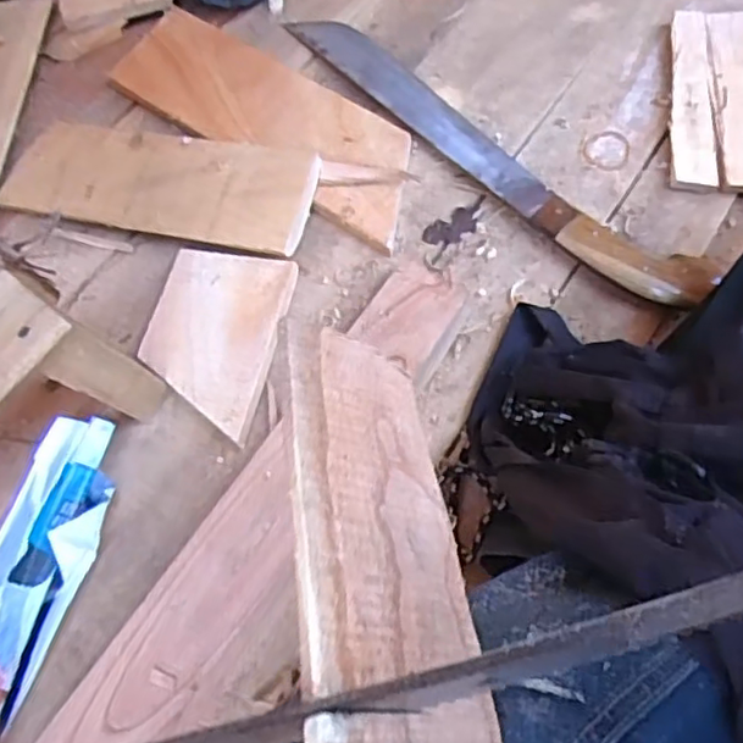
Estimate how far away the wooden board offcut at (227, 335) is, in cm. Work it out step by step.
Edges: (288, 260), (228, 440)
True span ≈ 13.8 cm
Span in the image = sqrt((288 - 228)^2 + (440 - 260)^2) = 190 px
Focal length ≈ 750 px
Distance = focal length * true span / span in the image = 750 * 13.8 / 190 = 54.5 cm
